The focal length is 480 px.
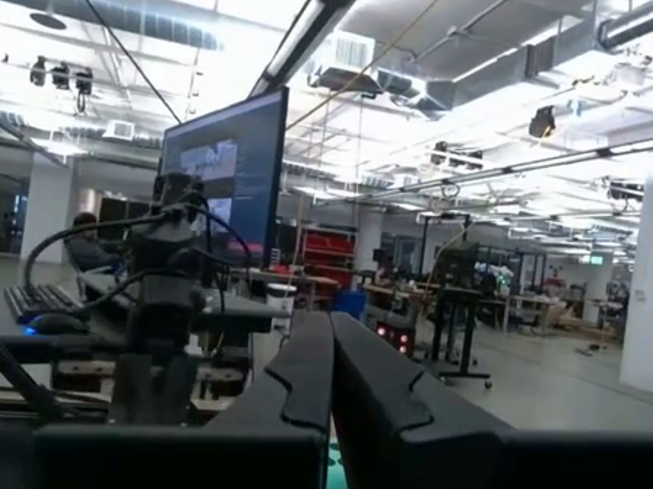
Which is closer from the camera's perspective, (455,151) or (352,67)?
(352,67)

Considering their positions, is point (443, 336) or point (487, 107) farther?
point (443, 336)

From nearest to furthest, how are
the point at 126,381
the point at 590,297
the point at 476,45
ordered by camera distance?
1. the point at 126,381
2. the point at 476,45
3. the point at 590,297

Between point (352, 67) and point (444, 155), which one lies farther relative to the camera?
point (444, 155)

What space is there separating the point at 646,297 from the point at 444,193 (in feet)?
8.205

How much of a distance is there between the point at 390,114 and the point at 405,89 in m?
1.042

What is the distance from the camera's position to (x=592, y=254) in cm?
678.6

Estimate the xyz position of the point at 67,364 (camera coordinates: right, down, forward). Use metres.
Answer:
(-0.237, 0.110, 0.413)

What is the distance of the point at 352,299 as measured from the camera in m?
6.333

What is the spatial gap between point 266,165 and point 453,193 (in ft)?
18.343

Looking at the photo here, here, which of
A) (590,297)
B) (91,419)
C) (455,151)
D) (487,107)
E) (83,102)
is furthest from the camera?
(590,297)

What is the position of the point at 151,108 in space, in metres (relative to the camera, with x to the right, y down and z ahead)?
(-2.158, -1.667, 5.681)

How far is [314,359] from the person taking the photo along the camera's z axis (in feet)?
0.259

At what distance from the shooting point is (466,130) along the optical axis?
5.925 metres

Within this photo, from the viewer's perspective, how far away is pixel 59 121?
5.538 metres

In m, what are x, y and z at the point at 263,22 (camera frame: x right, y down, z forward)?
(-0.580, -2.018, 4.305)

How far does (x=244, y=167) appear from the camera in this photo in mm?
1194

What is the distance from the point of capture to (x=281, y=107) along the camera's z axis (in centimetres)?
111.5

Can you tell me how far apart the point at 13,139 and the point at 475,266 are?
18.477 feet

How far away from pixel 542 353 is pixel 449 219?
2070 millimetres

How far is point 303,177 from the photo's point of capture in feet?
19.861

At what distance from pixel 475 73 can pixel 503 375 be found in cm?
313.0

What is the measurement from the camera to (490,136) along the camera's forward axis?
5962 millimetres
